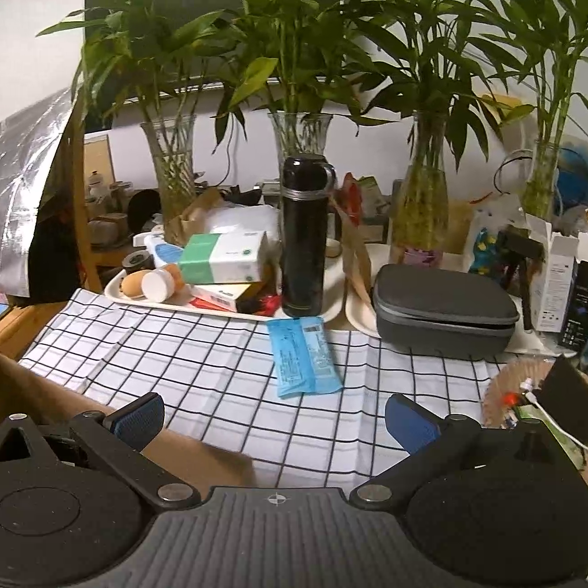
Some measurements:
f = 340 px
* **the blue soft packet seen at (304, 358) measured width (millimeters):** 76
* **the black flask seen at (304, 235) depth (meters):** 0.45
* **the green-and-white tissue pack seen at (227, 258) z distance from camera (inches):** 20
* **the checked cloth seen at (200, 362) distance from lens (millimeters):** 450
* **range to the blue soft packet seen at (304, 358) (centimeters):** 43
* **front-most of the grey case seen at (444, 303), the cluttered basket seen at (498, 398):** cluttered basket
